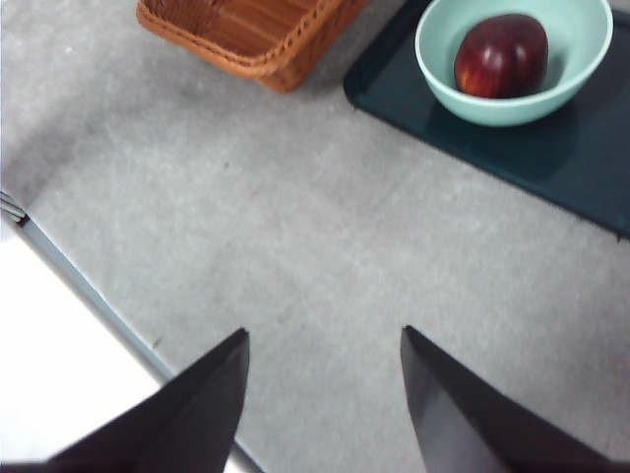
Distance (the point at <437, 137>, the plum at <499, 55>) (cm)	7
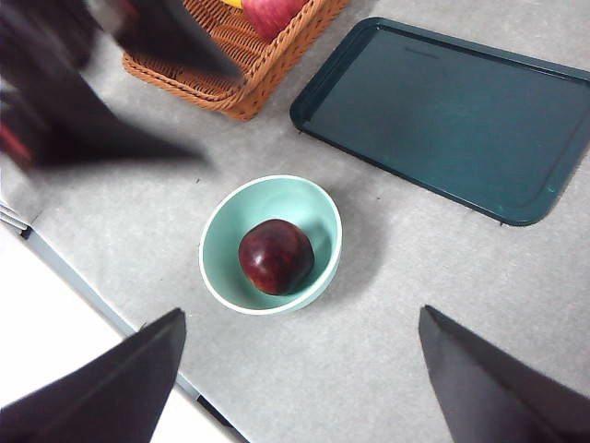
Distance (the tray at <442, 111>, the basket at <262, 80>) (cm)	18
